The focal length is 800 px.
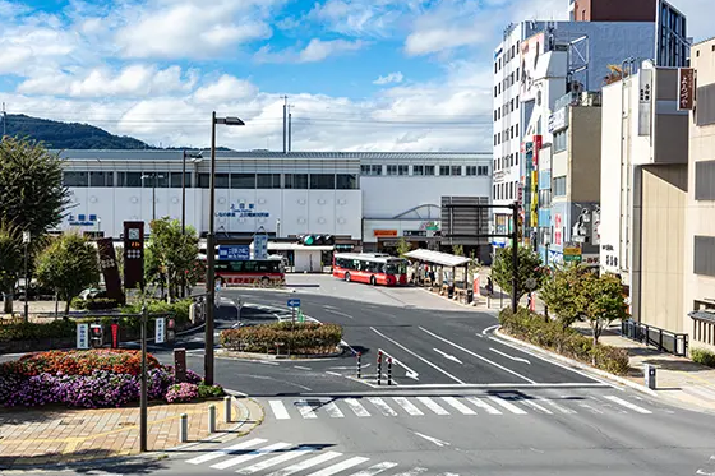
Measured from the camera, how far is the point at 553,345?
4127 centimetres

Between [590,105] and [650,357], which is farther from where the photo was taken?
[590,105]

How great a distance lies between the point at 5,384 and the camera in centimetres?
2682

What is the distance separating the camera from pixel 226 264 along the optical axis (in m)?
78.8

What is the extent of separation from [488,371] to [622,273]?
16.7 meters

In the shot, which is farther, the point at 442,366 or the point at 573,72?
the point at 573,72

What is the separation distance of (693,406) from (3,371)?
24614mm

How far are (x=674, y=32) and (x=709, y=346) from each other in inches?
1118

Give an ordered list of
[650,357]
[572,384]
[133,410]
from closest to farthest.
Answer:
1. [133,410]
2. [572,384]
3. [650,357]

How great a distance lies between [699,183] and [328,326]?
19.6 metres

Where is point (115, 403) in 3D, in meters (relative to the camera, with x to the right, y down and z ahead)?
(-8.27, 5.68, 27.01)

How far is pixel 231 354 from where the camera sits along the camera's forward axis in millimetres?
38695

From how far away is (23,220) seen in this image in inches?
1945

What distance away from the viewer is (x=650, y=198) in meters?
45.8

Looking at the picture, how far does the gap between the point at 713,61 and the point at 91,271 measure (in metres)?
34.9

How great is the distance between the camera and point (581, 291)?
1510 inches

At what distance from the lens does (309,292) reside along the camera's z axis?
2803 inches

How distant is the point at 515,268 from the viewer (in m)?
47.0

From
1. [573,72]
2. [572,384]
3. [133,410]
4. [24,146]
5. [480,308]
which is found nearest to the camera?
[133,410]

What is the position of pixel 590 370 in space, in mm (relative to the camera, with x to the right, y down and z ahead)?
(10437, 5954, 35995)

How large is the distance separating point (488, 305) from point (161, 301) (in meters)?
26.1

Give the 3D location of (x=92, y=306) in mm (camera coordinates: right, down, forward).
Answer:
(-18534, 4826, 55169)

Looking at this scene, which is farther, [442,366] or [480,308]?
[480,308]
